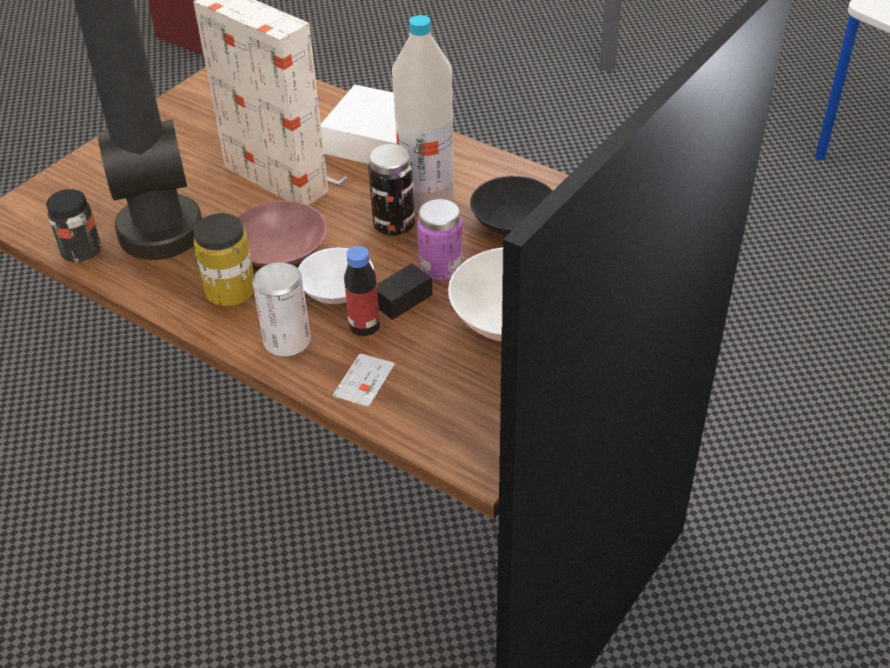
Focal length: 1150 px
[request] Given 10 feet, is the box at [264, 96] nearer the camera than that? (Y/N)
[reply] Y.
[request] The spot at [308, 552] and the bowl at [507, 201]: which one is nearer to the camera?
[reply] The bowl at [507, 201].
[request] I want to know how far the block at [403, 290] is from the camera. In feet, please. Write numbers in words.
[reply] Five feet.
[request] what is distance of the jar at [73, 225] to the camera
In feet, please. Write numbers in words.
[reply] Six feet.
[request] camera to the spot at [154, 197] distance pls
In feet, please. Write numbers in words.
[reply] Six feet.
